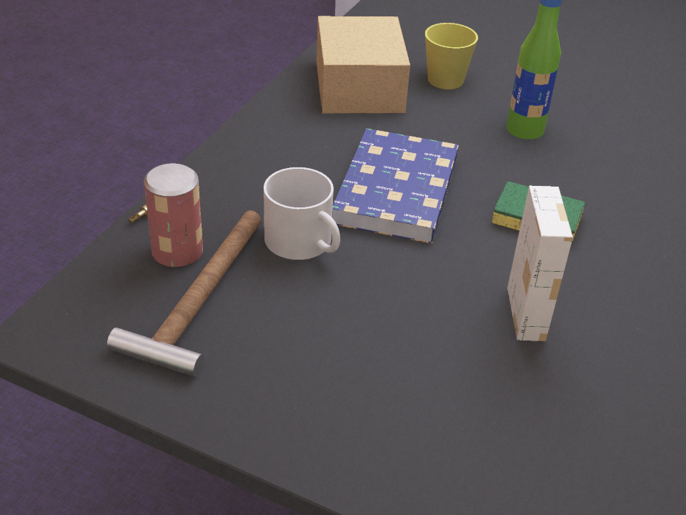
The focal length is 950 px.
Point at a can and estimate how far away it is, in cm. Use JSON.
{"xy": [174, 214], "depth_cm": 116.3}
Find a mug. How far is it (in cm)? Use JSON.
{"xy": [299, 223], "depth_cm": 120.7}
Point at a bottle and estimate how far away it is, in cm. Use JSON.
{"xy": [536, 74], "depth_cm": 141.4}
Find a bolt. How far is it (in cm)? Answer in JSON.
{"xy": [138, 214], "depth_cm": 128.6}
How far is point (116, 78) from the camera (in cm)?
286.2
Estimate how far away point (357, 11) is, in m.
1.79
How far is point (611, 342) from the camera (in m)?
1.16
